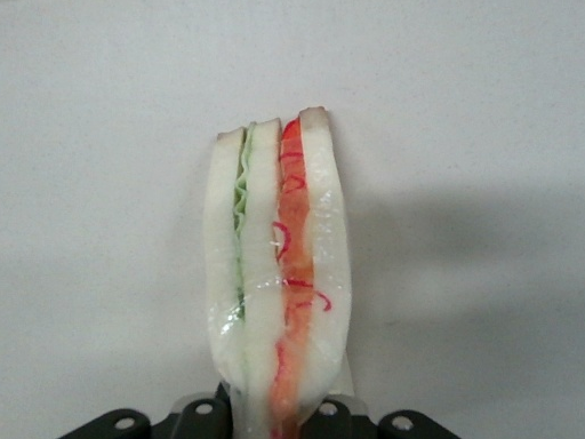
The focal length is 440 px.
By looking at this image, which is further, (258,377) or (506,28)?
(506,28)

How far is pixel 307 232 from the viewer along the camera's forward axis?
0.149 m

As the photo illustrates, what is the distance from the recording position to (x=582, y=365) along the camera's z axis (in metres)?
0.196

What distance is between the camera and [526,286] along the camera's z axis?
0.193 metres

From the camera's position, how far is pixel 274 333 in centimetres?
12.8

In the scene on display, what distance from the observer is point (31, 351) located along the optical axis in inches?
8.80

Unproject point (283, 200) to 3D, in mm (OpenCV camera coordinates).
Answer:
(-3, -7, 158)

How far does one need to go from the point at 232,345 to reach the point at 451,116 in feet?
0.422

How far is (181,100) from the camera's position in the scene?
19.5 cm

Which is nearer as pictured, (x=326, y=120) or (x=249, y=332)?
(x=249, y=332)

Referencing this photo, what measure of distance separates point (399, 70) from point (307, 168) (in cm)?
6.1

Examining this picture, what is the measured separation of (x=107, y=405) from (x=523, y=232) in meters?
0.217

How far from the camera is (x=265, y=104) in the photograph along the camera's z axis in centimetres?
19.2

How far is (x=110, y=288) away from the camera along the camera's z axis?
0.213 m

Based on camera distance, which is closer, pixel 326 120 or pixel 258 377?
pixel 258 377

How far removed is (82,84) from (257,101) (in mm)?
77

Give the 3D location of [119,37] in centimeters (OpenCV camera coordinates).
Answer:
(-7.3, -7.7, 19.3)

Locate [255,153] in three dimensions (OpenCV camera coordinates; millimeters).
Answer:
(-14, -26, 176)

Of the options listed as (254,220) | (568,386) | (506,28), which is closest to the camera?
(254,220)

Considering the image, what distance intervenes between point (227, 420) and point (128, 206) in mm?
121

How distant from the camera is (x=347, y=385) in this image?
8.14 inches

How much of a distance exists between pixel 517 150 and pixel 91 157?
0.186 meters

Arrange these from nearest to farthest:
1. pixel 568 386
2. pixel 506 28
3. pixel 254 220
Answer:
1. pixel 254 220
2. pixel 506 28
3. pixel 568 386
